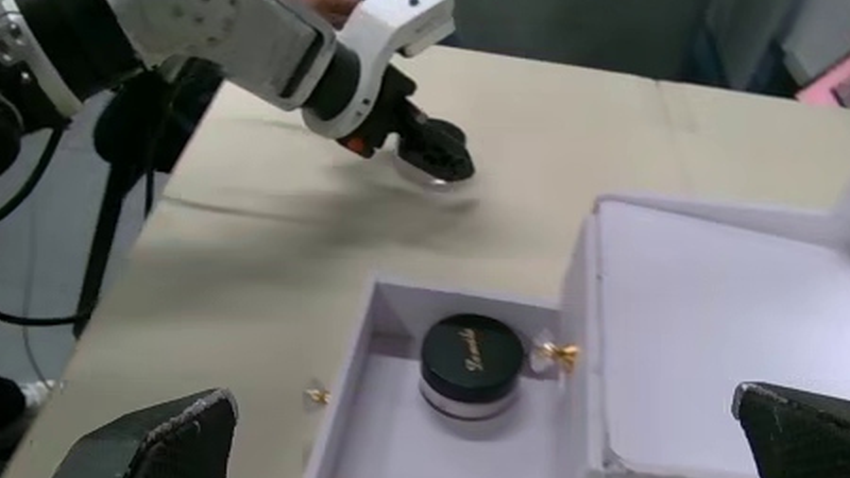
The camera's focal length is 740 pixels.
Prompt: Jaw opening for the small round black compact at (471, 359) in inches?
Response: 2.0 inches.

